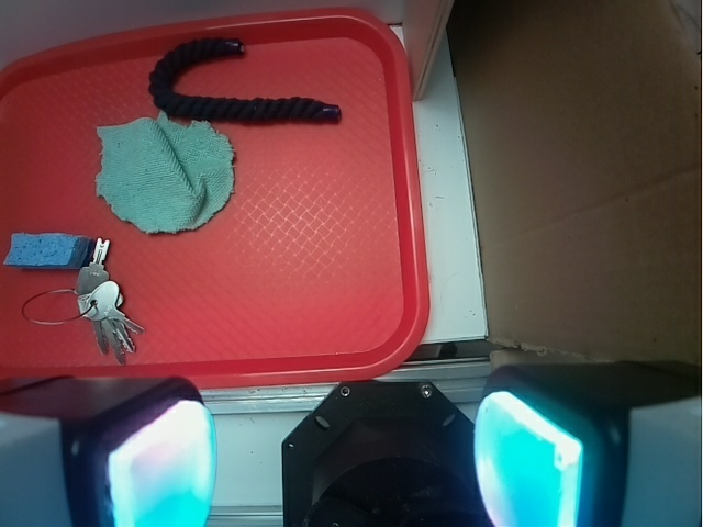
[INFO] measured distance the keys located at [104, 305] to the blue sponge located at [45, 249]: 62mm
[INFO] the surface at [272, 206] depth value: 286mm
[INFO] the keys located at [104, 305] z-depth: 279mm
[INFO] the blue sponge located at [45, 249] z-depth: 265mm
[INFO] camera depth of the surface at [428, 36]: 229mm
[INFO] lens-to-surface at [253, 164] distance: 289mm
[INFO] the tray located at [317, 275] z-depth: 280mm
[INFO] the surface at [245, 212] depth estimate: 286mm
